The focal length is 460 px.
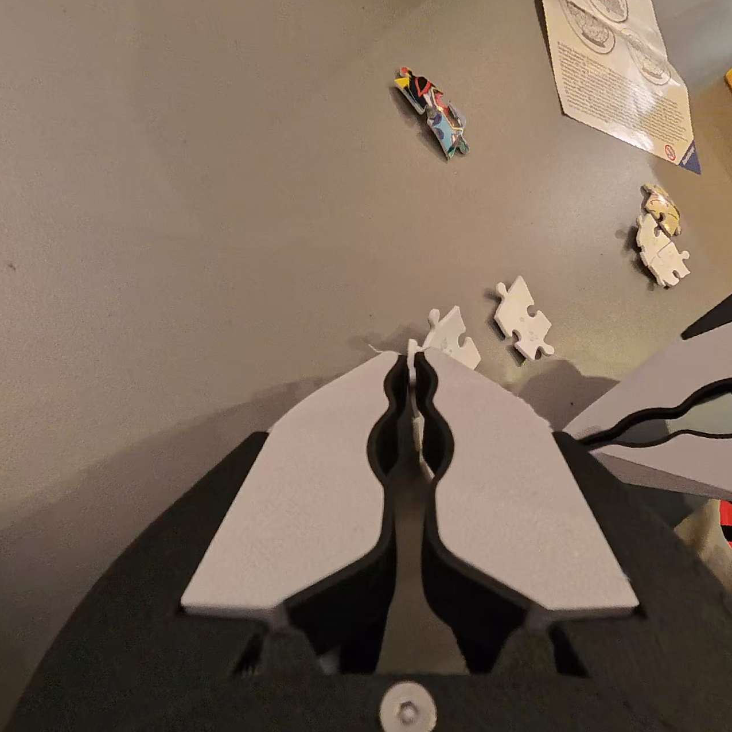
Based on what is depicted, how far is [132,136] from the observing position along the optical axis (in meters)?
0.156

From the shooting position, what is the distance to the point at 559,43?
0.288 meters

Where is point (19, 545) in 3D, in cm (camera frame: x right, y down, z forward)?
(-7.9, 4.2, 11.4)

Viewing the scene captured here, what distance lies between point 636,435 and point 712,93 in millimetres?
360

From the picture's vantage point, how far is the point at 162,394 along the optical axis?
0.446 feet

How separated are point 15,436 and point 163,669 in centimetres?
8.9

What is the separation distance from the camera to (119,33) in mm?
165

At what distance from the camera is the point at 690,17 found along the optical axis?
0.410 metres

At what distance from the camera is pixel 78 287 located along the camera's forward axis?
0.447ft

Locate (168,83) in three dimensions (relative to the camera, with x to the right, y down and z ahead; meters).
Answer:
(-0.063, -0.093, 0.167)

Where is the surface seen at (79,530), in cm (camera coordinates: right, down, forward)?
(-6.9, 4.1, 11.9)

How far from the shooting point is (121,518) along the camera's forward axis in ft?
0.403

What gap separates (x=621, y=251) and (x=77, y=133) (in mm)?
255

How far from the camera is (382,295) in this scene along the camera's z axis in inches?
7.00

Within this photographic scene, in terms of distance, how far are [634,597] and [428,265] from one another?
15.2 cm

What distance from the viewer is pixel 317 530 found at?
0.073 metres

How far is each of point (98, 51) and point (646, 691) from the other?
0.687ft
